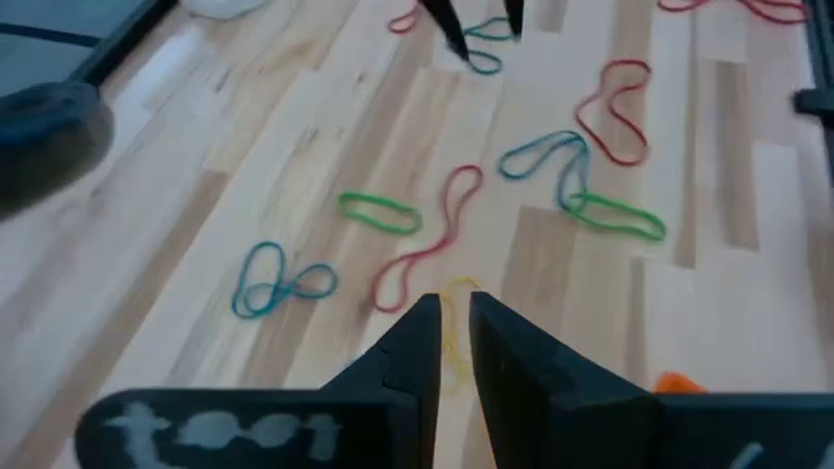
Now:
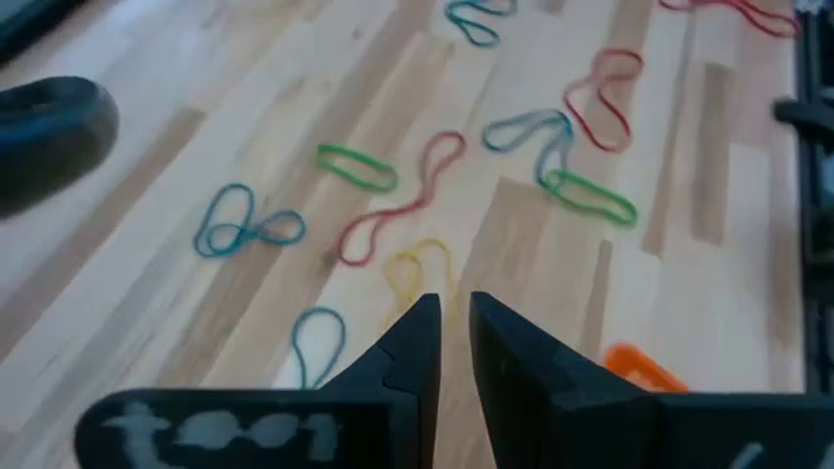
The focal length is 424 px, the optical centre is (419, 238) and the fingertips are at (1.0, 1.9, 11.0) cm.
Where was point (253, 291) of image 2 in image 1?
[294, 348]
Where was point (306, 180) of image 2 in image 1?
[332, 231]
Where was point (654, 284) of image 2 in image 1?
[692, 299]
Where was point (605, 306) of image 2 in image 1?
[645, 329]
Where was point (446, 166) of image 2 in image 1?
[467, 200]
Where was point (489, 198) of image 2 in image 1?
[513, 229]
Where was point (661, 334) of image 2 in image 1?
[706, 352]
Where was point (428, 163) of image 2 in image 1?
[448, 200]
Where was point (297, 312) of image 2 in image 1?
[340, 364]
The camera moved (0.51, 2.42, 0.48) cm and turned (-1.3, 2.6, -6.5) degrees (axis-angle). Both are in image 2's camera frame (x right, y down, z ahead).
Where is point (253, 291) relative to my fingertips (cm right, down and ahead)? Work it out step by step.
Match in image 1: (294, 348)
Lens distortion: small
Without the rotation = (294, 348) rotated by (1.3, -2.6, 6.5) degrees = (262, 323)
Shift in y = 323 - 291 = 32 px
Pixels from centre = 323 - 238 = 85 px
Depth = (focal length * move down - pixels from centre * move ahead) / shift = (424 * 2.42 - 85 * 0.48) / 32 = (1026.08 - 40.8) / 32 = 985.28 / 32 = 30.8 cm
Right of the camera = (x - centre x) * depth / focal length = (253 - 419) * 30.8 / 424 = -12.1 cm
Down from the camera = (y - centre y) * depth / focal length = (291 - 238) * 30.8 / 424 = 3.9 cm
Offset = (right, down, depth) - fingertips = (-12.1, 3.9, 30.8) - (1.0, 1.9, 11.0) = (-13.1, 2.0, 19.8) cm
Between the fingers? no
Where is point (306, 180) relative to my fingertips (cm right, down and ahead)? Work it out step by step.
Match in image 1: (332, 231)
Lens distortion: small
Without the rotation = (332, 231) rotated by (1.3, -2.6, 6.5) degrees = (314, 210)
Shift in y = 210 - 180 = 30 px
Pixels from centre = 210 - 238 = -28 px
Depth = (focal length * move down - pixels from centre * move ahead) / shift = (424 * 2.42 - (-28) * 0.48) / 30 = (1026.08 - (-13.44)) / 30 = 1039.52 / 30 = 34.7 cm
Right of the camera = (x - centre x) * depth / focal length = (306 - 419) * 34.7 / 424 = -9.2 cm
Down from the camera = (y - centre y) * depth / focal length = (180 - 238) * 34.7 / 424 = -4.7 cm
Offset = (right, down, depth) - fingertips = (-9.2, -4.7, 34.7) - (1.0, 1.9, 11.0) = (-10.2, -6.6, 23.7) cm
Between the fingers? no
